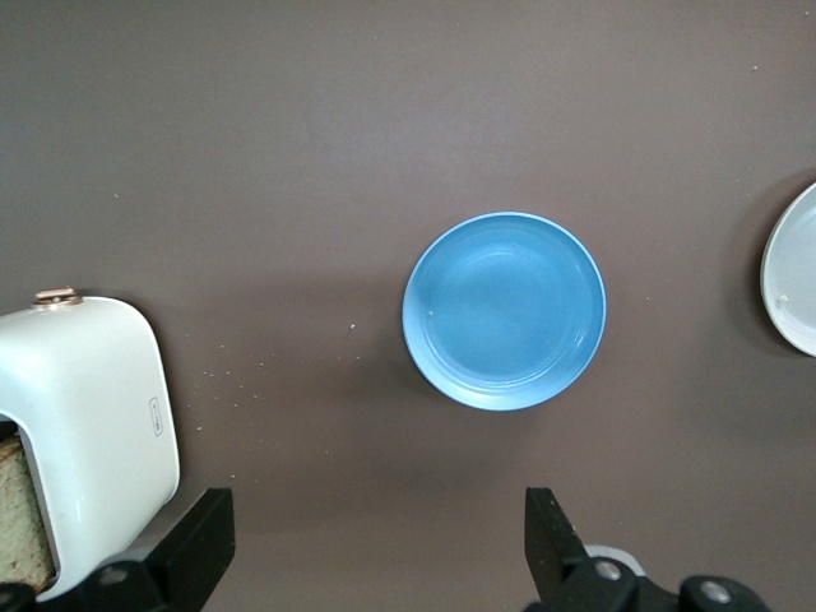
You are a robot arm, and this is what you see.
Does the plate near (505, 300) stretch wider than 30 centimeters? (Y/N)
N.
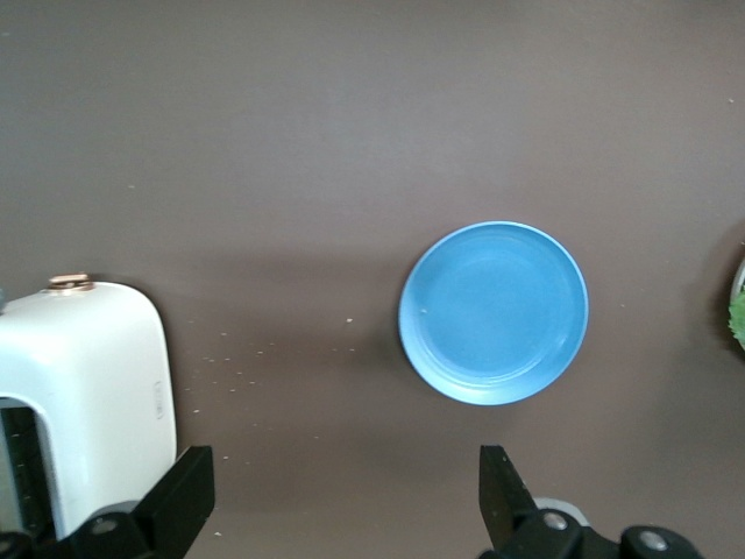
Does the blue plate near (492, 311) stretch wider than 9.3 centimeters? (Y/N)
Y.
